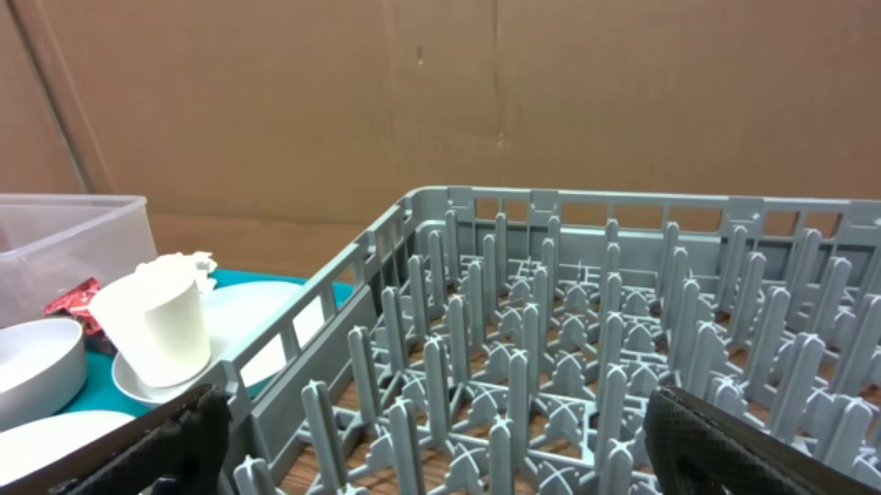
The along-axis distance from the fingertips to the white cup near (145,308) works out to twenty-one centimetres.
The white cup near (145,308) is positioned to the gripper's left.
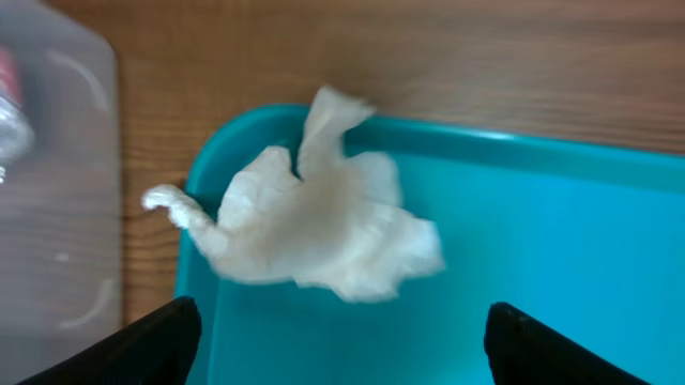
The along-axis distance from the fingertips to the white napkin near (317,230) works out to five centimetres.
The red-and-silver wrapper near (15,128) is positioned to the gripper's left.
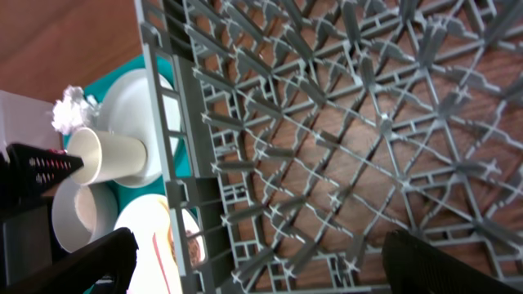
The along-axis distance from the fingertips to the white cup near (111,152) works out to twenty-four centimetres.
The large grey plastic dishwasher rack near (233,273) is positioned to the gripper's left.
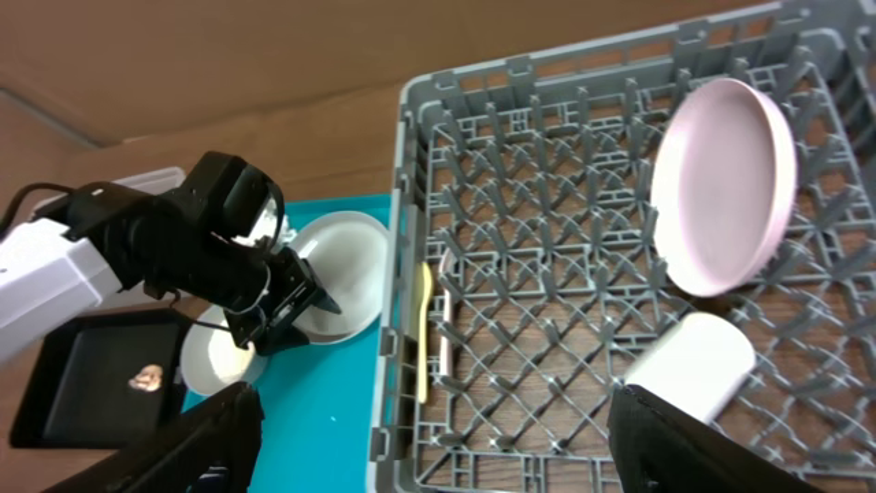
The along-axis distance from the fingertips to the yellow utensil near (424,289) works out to thirty-seven centimetres.
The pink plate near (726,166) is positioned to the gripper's right.
